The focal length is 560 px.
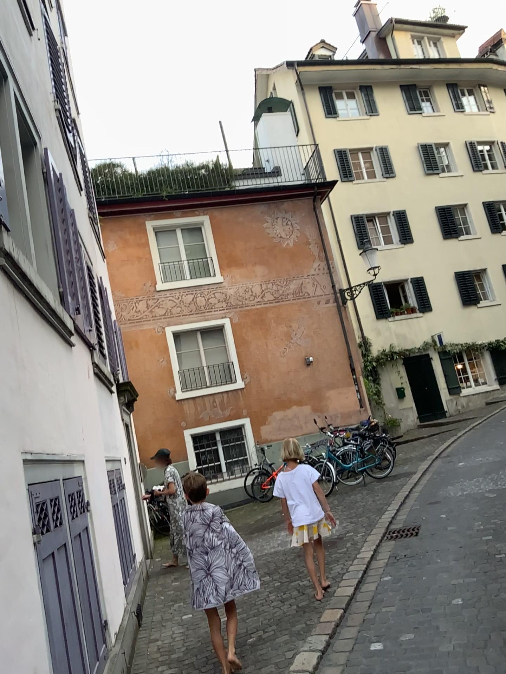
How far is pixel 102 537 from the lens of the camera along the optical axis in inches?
169

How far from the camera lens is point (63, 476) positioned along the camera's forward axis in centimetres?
308

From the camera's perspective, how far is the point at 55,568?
104 inches

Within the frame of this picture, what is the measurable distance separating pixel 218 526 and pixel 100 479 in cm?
148

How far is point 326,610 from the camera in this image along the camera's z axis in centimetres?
421

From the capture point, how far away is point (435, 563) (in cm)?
469

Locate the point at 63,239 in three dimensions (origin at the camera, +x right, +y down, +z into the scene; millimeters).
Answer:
(-1461, -732, 4316)

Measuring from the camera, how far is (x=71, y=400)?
12.2 ft

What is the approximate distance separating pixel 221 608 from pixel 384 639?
1.06 m

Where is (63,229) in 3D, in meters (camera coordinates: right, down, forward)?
(-1.47, -0.82, 4.35)

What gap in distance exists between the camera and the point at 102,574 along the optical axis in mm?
4027

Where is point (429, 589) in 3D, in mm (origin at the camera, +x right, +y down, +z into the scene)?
(1308, 1899, 4199)

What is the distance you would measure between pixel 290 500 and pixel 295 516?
0.13 meters

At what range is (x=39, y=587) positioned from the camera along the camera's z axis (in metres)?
2.26

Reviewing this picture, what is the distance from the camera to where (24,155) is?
3725 mm
